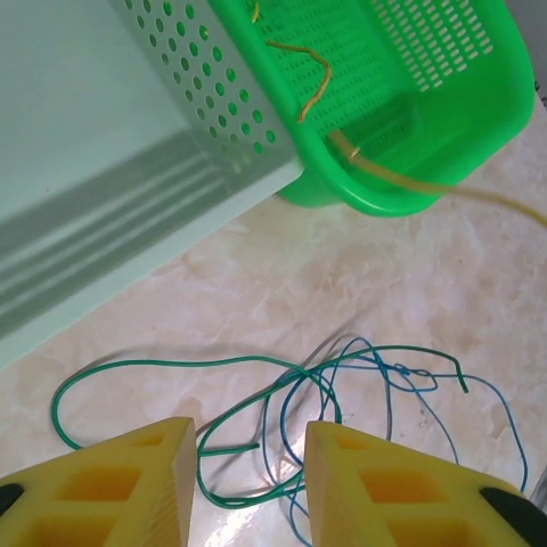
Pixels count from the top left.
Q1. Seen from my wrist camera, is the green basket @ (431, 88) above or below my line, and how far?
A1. Up: 4.8 centimeters.

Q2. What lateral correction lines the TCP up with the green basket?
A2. Right: 17.0 centimeters.

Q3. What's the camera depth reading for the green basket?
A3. 42.2 centimeters.

